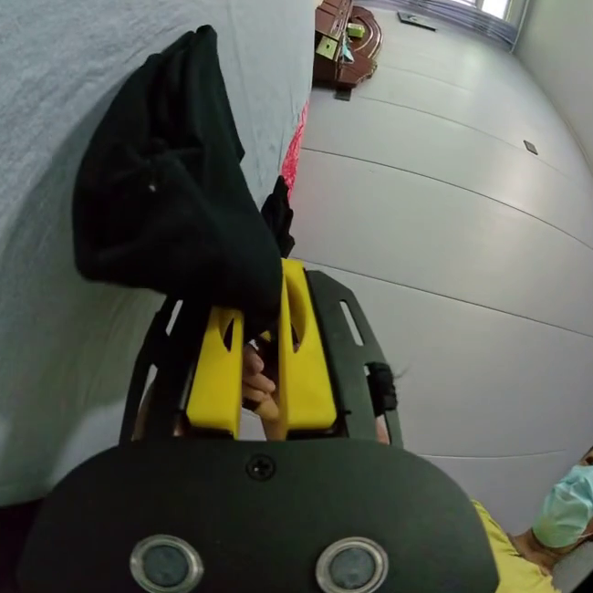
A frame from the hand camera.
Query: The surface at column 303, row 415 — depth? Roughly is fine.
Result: Estimated at 7 centimeters.
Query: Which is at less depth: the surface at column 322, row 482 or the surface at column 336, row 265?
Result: The closer one is the surface at column 322, row 482.
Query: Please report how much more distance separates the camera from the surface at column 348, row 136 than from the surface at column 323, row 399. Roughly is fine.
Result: It's 112 centimeters deeper.
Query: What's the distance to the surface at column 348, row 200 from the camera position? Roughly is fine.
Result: About 109 centimeters.
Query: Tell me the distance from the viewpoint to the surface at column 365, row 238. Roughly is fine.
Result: Roughly 104 centimeters from the viewpoint.
